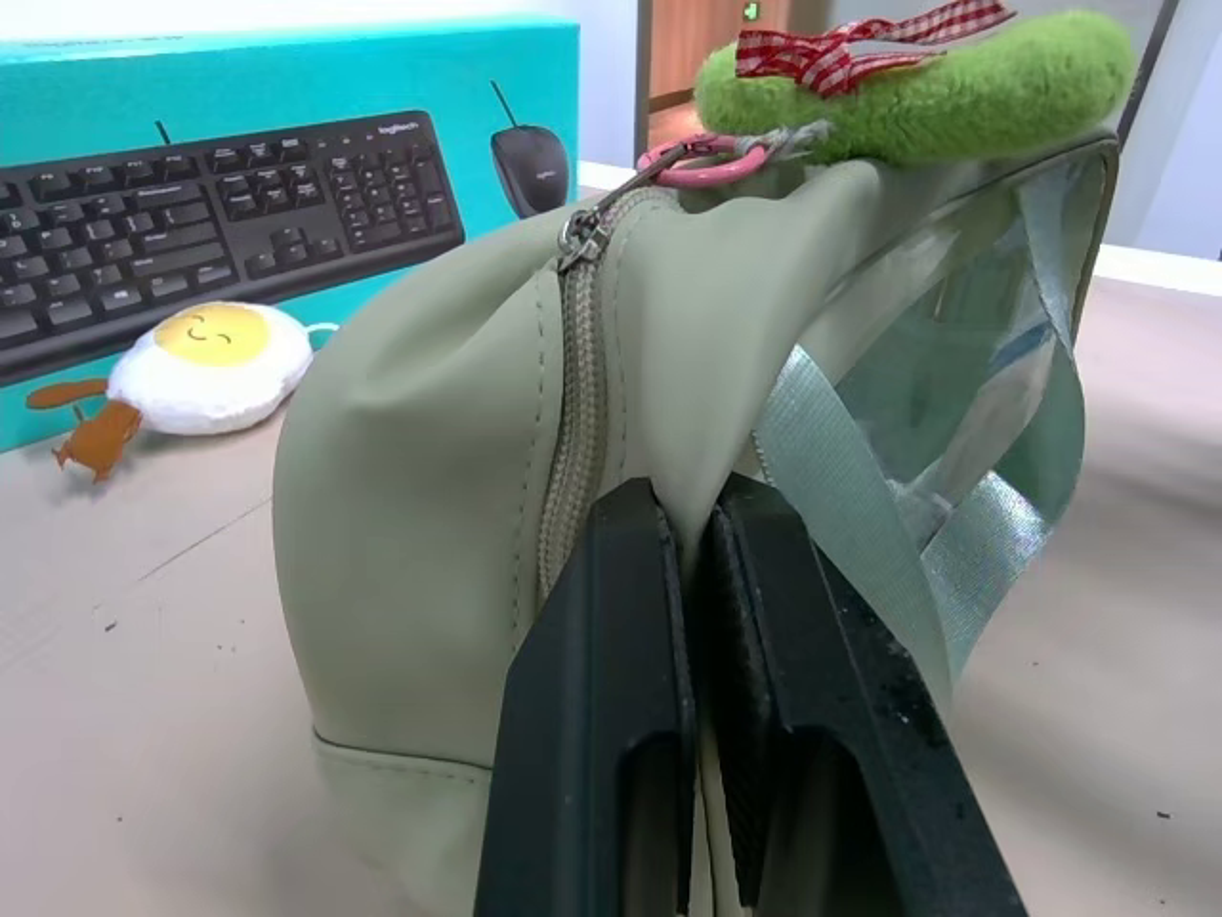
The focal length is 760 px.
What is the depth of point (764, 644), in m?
0.065
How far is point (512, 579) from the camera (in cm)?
11.6
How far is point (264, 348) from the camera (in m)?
0.346
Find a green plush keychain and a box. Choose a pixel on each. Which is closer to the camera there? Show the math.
Green plush keychain: at (1012, 94), depth: about 11.9 cm
Box: at (79, 100), depth: about 30.6 cm
Compare the depths: 11.9 < 30.6
Closer to the camera: green plush keychain
